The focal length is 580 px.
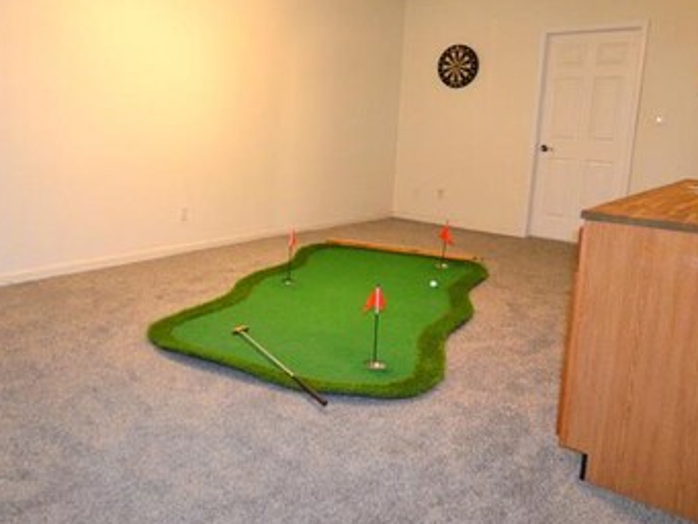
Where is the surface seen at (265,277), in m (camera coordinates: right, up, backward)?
(-0.65, -0.11, -4.28)

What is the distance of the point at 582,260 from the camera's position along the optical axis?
84.7 inches

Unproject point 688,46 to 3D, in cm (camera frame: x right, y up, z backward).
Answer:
(300, 196, -552)

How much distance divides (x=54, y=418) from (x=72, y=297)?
1549mm

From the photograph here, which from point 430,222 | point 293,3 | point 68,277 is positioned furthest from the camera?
point 430,222

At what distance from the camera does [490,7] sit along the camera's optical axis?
250 inches

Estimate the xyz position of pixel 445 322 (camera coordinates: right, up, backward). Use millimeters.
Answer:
(548, -349, -3616)

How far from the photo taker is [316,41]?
5.78 meters

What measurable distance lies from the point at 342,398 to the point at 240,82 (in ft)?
11.3

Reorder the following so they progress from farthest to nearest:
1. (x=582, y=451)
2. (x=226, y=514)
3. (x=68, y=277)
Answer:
(x=68, y=277) → (x=582, y=451) → (x=226, y=514)

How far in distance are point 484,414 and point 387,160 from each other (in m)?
4.88

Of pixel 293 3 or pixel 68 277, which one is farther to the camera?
pixel 293 3

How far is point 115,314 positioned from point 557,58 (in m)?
5.12

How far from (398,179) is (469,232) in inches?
45.8

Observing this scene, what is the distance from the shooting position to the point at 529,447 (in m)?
2.44

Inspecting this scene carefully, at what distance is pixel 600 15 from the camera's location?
5791 mm

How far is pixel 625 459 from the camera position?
2.19 m

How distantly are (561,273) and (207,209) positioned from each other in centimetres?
308

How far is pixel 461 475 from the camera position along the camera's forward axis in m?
2.20

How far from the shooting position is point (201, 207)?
5038 mm

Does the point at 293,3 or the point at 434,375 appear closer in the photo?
the point at 434,375

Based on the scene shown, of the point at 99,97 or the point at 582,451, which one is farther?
the point at 99,97

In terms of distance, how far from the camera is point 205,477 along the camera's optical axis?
2017 millimetres
